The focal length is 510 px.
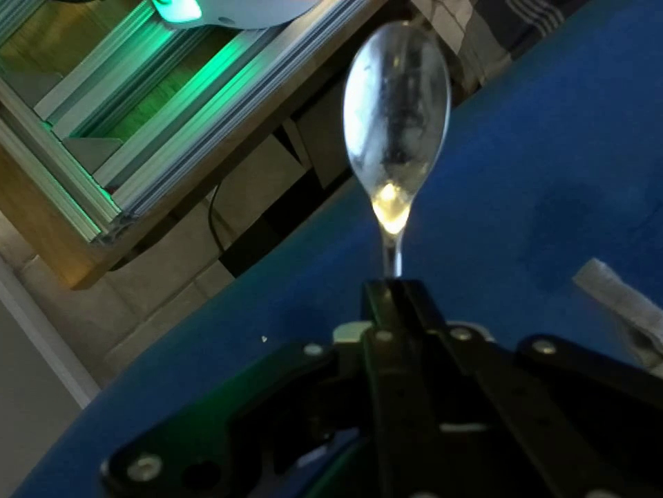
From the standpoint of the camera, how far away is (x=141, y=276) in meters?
1.175

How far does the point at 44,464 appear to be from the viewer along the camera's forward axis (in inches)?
12.50

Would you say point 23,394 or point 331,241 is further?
point 23,394

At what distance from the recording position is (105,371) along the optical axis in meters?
1.167

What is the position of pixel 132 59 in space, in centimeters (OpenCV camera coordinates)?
(-15.4, -14.7, 38.6)

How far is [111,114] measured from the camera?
0.399 m

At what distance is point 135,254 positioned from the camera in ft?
1.560

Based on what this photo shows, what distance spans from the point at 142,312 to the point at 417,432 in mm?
1182

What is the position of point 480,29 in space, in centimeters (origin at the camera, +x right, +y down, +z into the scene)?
(22.1, -32.8, 77.3)

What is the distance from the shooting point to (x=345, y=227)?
1.029 feet

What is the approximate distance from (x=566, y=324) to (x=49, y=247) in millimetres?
386

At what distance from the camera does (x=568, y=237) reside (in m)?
0.310

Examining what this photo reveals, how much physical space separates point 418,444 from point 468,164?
0.835 feet

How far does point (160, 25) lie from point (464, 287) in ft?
0.984

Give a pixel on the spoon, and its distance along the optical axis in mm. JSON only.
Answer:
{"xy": [396, 110], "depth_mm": 165}

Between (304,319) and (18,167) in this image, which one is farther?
(18,167)

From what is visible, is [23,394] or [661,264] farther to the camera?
[23,394]

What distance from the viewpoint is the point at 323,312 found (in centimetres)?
31.0
